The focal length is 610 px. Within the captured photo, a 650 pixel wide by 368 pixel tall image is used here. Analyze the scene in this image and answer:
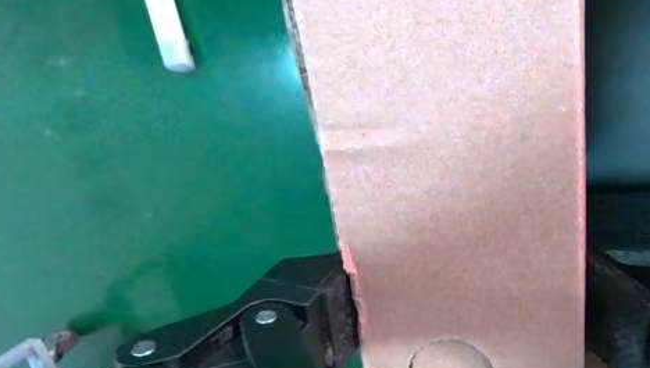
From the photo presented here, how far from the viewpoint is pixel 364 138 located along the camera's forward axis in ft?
0.419

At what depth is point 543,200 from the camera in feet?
0.390

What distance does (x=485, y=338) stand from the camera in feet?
0.436

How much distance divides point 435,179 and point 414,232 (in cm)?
1.3

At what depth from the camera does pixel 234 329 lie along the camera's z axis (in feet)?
0.412

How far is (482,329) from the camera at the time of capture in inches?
5.22

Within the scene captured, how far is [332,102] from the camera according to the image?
0.127m

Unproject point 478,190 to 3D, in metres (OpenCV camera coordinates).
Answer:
(0.032, 0.001, 0.123)

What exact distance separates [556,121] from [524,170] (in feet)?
0.038

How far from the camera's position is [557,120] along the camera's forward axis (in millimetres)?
113

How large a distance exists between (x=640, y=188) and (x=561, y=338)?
317 mm

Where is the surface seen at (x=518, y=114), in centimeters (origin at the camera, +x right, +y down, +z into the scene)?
(3.8, -1.4, 11.5)

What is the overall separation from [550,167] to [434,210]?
1.03 inches

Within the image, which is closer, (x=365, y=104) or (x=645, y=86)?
(x=365, y=104)

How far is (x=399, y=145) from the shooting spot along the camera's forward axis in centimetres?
12.6

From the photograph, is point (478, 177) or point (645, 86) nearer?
point (478, 177)
